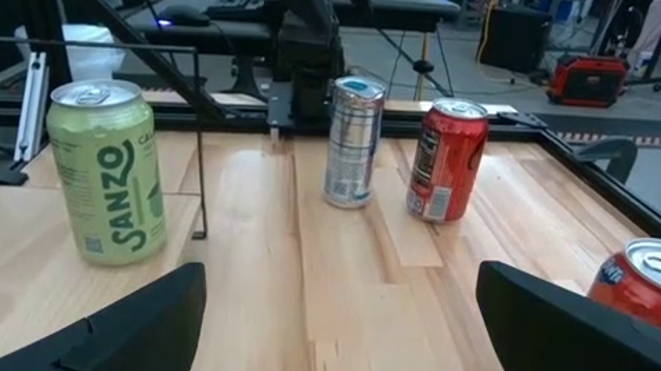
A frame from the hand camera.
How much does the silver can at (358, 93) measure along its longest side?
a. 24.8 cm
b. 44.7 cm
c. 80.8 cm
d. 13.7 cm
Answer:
d. 13.7 cm
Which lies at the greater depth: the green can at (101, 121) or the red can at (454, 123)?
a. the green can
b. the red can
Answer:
b. the red can
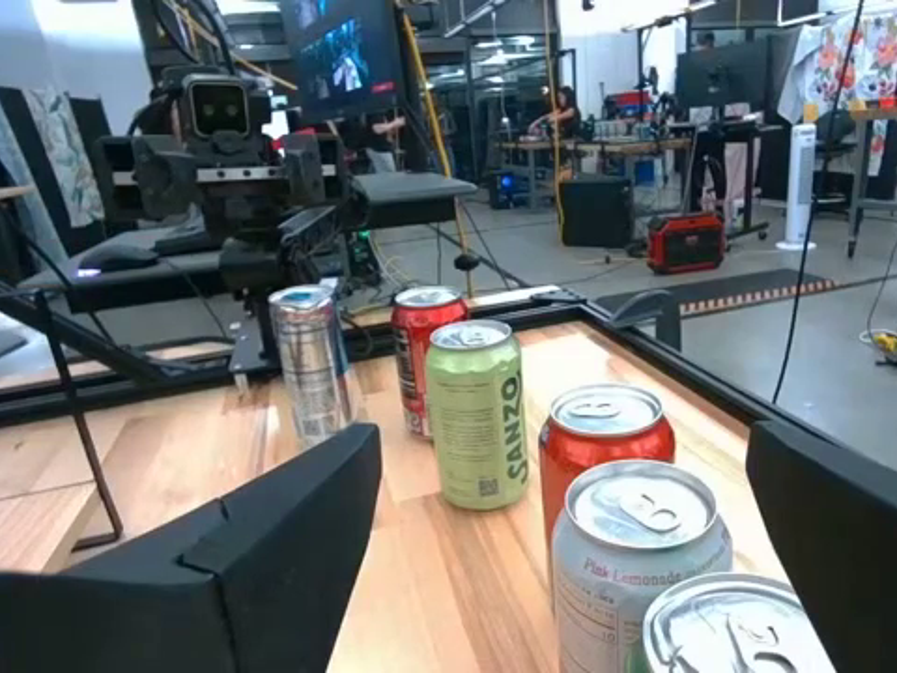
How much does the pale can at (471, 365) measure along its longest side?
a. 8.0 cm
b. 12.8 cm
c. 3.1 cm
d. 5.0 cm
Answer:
b. 12.8 cm
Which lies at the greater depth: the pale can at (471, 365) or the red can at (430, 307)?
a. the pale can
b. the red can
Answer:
b. the red can
